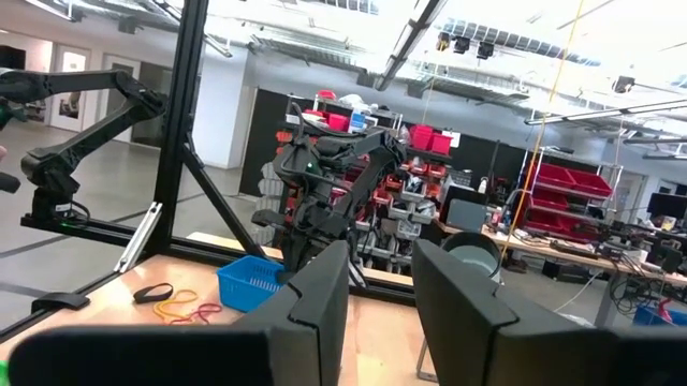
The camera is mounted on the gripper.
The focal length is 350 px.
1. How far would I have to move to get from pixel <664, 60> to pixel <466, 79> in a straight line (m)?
2.03
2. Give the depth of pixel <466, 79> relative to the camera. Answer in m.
4.57
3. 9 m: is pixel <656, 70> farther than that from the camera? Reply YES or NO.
NO
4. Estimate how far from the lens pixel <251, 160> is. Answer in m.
4.42
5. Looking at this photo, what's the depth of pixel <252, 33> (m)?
4.69
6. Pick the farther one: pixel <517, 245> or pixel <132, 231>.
pixel <517, 245>
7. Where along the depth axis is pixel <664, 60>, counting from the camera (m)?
3.68
